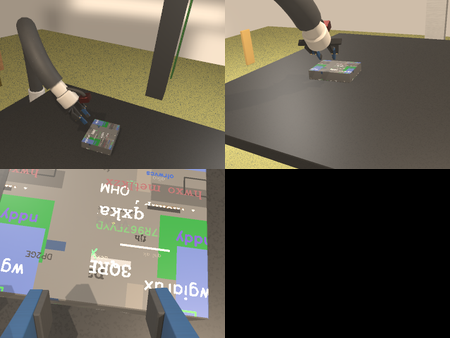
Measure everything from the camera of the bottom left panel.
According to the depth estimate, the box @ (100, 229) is 154 mm from the camera.
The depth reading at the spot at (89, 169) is 169 mm.
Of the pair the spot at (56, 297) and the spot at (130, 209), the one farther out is the spot at (130, 209).
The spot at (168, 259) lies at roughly 151 mm from the camera.
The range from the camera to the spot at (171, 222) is 161 mm.
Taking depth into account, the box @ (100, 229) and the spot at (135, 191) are 41 mm apart.
